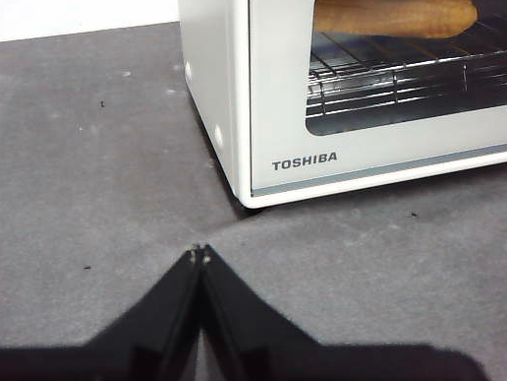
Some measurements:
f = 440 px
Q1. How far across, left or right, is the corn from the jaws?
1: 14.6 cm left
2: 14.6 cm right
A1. 2

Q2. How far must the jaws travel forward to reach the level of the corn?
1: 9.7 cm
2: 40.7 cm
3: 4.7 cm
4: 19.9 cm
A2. 4

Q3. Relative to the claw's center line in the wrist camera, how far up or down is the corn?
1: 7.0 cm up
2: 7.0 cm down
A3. 1

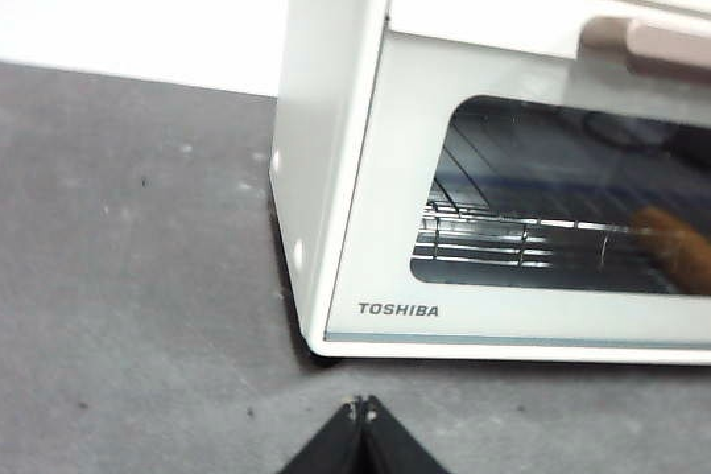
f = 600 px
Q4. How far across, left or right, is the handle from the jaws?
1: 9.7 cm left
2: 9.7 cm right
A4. 2

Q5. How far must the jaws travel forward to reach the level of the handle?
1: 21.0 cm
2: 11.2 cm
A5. 2

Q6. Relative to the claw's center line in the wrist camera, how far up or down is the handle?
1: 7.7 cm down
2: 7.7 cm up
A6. 2

